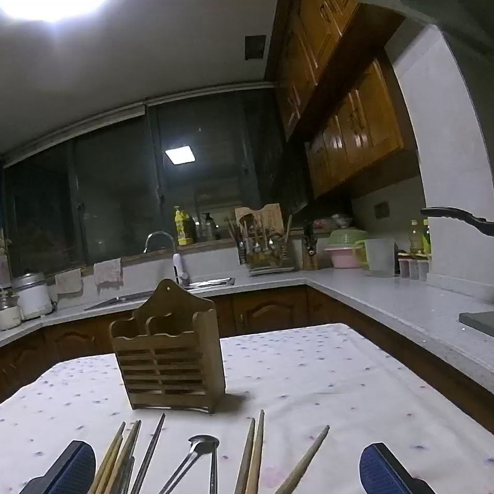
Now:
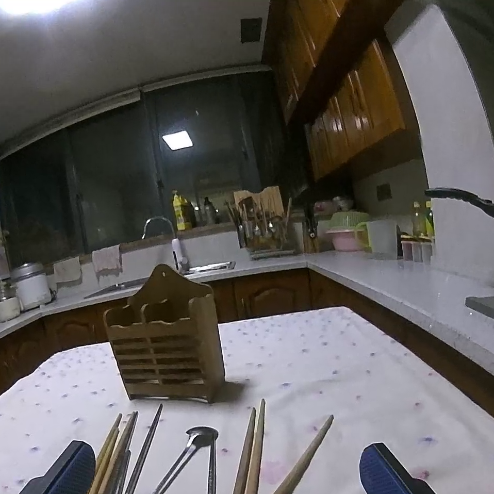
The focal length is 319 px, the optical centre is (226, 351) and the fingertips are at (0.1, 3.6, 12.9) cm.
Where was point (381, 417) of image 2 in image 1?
[376, 427]
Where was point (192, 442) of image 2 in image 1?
[193, 449]
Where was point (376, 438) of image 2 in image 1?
[375, 440]
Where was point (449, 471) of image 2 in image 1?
[440, 475]
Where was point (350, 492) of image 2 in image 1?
out of view
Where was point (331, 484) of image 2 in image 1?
[327, 487]
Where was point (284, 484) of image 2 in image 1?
[282, 488]
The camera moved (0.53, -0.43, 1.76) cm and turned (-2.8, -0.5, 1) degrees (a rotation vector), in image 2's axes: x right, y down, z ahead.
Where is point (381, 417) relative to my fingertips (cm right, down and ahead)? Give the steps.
Same point in image 1: (376, 427)
Lens distortion: too large to triangulate
Depth by eye ≈ 30.4 cm
Right of the camera ≈ 16.5 cm
Down from the camera ≈ 7.0 cm
Offset = (right, down, depth) - fingertips = (16.5, 7.0, 30.4) - (0.1, 3.6, 12.9) = (16.4, 3.4, 17.5) cm
Between the fingers? no
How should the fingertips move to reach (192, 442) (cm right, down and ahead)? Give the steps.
Same point in image 1: (193, 449)
Lens distortion: small
Corrected for the turn = (193, 449) rotated by (2.8, 0.5, -1) degrees = (198, 433)
Shift in y = 433 - 442 = -9 px, too small to triangulate
Depth by eye ≈ 33.4 cm
Right of the camera ≈ -3.7 cm
Down from the camera ≈ 9.8 cm
Offset = (right, down, depth) - fingertips = (-3.7, 9.8, 33.4) - (0.1, 3.6, 12.9) = (-3.8, 6.2, 20.5) cm
Between the fingers? no
